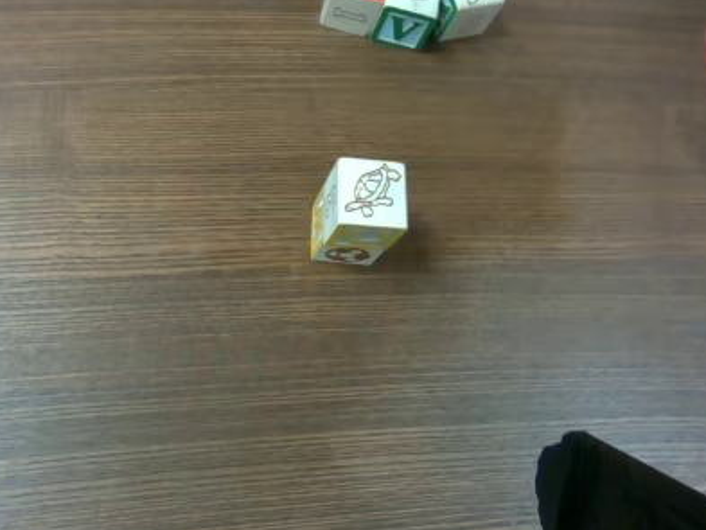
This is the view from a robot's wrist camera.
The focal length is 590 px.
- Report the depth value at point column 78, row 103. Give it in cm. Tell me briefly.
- Roughly 28.5 centimetres.
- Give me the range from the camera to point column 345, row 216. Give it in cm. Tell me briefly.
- It's 24.0 centimetres away.
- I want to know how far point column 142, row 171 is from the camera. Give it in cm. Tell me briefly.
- I'd say 28.4 centimetres.
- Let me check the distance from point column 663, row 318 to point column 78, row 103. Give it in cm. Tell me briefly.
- Around 33.1 centimetres.
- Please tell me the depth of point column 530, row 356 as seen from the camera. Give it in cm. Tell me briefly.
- Close to 31.0 centimetres.
